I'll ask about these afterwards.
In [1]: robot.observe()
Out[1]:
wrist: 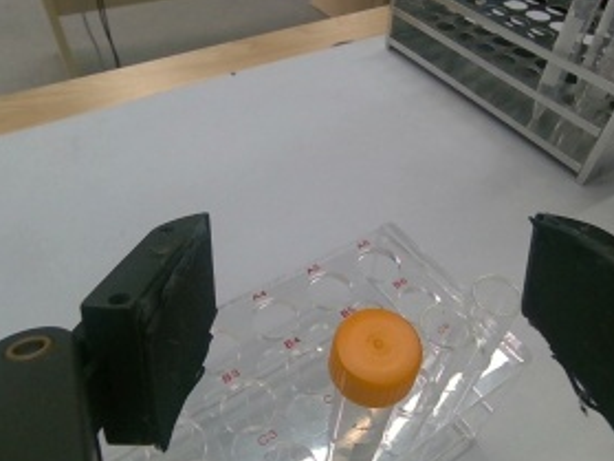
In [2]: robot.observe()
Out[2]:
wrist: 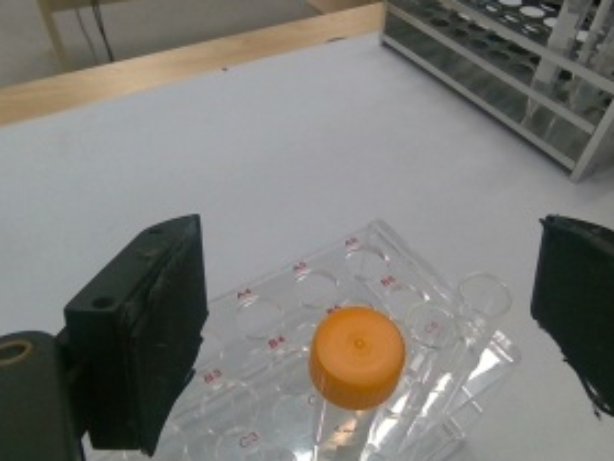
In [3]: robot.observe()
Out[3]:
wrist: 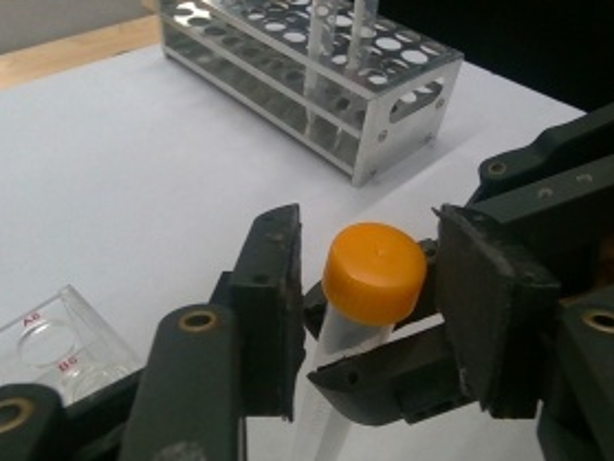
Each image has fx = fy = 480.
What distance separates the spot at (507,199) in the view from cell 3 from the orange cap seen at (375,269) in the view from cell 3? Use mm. Somewhere around 56 mm.
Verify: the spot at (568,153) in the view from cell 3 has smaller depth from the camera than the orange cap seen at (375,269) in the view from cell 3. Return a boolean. false
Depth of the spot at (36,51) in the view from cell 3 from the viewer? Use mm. It's 478 mm away.
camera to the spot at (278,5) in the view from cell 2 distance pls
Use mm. About 2272 mm.
